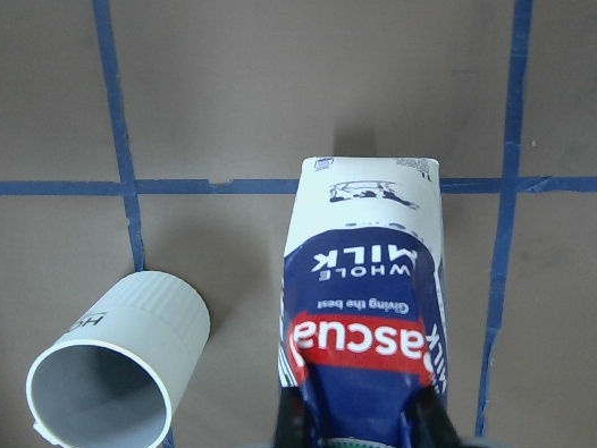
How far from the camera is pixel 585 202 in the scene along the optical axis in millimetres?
322

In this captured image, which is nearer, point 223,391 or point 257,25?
point 257,25

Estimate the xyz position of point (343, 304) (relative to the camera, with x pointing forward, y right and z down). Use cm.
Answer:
(15.6, 1.3, 2.4)

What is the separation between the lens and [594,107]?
30.3 centimetres

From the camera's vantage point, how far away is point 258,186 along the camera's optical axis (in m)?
0.344

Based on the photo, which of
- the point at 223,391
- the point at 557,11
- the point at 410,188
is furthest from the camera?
the point at 223,391

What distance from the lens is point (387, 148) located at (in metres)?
0.325

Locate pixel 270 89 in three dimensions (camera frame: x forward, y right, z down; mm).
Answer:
(322, -17, -82)

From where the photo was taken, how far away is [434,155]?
12.74 inches

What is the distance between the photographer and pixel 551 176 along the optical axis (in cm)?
31.9

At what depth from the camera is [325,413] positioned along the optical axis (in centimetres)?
14.6

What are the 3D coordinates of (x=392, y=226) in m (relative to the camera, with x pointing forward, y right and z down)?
(0.192, 0.034, 0.001)

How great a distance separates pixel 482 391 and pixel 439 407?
0.267 meters

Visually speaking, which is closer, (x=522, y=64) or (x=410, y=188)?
(x=410, y=188)

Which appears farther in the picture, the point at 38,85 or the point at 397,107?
the point at 38,85

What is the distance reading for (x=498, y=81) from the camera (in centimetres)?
30.4

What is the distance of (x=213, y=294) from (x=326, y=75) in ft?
0.558

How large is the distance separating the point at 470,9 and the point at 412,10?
1.26 inches

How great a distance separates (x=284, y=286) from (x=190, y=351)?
0.175 meters

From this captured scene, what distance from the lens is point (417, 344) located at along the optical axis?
0.482 feet

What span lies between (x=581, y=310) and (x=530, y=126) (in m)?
0.132

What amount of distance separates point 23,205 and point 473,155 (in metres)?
0.302

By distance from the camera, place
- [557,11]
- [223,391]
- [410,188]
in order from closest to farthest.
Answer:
[410,188] → [557,11] → [223,391]
